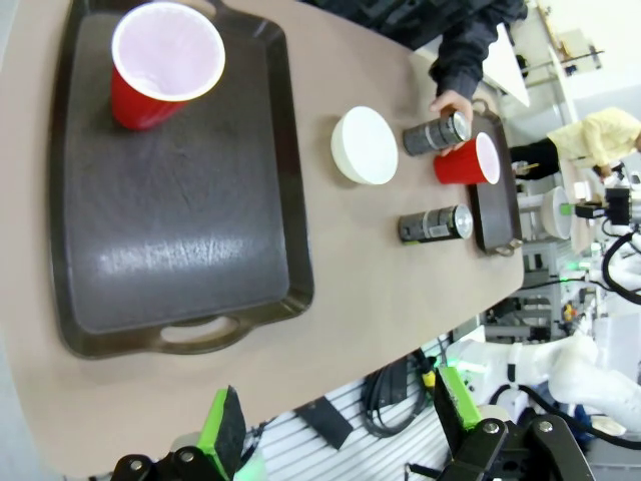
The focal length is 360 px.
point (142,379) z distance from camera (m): 0.33
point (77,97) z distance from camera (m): 0.30
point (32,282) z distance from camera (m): 0.26
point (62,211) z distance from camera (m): 0.29
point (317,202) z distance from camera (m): 0.49
